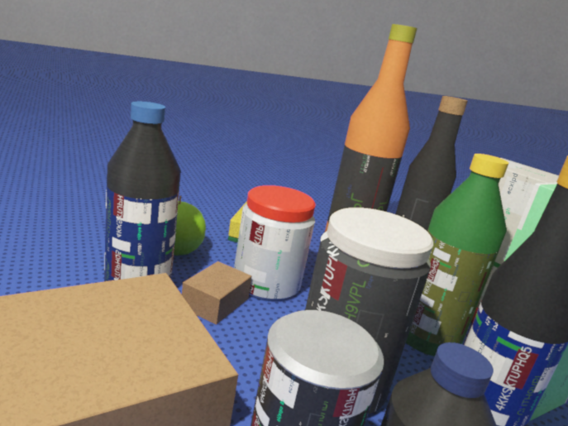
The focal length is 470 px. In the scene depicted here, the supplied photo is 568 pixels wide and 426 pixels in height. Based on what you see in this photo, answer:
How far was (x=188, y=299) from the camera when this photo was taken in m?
0.465

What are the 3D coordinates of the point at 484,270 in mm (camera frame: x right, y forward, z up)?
(187, 443, -53)

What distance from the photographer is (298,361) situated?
0.240 meters

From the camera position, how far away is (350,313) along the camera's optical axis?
338 millimetres

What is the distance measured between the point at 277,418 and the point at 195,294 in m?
0.226

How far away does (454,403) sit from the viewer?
25.3cm

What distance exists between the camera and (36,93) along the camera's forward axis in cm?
130.2

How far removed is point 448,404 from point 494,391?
104 millimetres

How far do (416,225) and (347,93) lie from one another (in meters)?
2.368

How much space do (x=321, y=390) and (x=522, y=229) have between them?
0.256 meters

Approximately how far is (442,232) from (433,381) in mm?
206

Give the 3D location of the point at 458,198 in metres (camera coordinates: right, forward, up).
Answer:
(0.161, 0.440, 0.014)

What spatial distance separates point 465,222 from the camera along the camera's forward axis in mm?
429

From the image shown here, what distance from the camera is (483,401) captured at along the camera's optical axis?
0.259 m

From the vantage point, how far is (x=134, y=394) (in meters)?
0.289

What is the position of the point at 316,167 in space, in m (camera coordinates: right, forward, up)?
(0.073, 1.069, 0.103)

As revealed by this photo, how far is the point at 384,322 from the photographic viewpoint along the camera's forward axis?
33.9 centimetres

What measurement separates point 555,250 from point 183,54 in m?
2.679
